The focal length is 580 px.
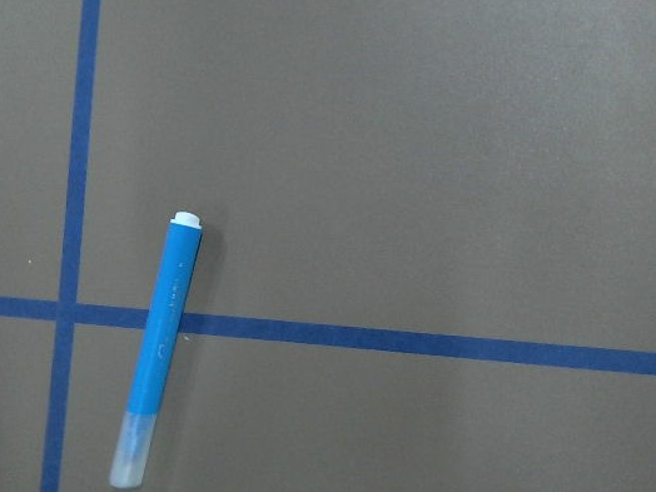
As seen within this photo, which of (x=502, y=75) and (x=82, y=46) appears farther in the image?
(x=82, y=46)

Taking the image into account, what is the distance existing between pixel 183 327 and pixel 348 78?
14.7 cm

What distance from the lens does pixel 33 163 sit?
30.6cm

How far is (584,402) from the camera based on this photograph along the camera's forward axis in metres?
0.255

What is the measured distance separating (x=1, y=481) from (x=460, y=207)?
0.268 metres

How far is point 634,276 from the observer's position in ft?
0.837

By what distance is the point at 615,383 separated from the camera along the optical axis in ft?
0.831

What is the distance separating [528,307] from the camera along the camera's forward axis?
26.1 centimetres

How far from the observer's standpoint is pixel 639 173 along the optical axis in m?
0.258

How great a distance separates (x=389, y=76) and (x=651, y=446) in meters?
0.207

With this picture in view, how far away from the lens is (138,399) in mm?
275

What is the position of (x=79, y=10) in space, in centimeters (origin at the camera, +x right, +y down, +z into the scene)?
(-13.0, -12.3, 30.8)

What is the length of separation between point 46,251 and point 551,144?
255 millimetres

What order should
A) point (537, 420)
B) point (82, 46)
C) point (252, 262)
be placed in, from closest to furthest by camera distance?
point (537, 420) < point (252, 262) < point (82, 46)

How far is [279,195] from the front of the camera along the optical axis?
0.932 feet

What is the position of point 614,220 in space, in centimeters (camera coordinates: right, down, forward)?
(13.0, -1.1, 25.8)

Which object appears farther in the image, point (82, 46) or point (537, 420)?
point (82, 46)

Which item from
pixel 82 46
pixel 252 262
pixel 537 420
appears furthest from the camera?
pixel 82 46

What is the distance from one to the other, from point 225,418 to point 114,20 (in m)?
0.211

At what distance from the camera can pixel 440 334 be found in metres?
0.267

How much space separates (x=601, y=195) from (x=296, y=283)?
0.483ft

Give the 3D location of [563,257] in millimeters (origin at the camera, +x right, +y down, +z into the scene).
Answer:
(108, 5, 261)
